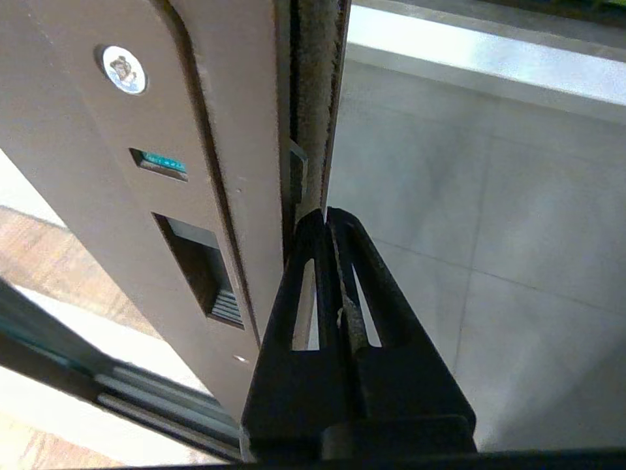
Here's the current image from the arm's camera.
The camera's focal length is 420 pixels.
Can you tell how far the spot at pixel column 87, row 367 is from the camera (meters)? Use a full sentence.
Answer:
The depth of the spot at pixel column 87, row 367 is 1.015 m.
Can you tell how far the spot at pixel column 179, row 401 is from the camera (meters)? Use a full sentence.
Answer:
The depth of the spot at pixel column 179, row 401 is 1.061 m.
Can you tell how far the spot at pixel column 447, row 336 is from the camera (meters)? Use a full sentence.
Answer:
The depth of the spot at pixel column 447, row 336 is 1.206 m.
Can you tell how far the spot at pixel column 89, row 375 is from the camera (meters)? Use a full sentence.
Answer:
The depth of the spot at pixel column 89, row 375 is 1.044 m.
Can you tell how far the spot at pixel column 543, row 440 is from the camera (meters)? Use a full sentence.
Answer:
The depth of the spot at pixel column 543, row 440 is 1.100 m.
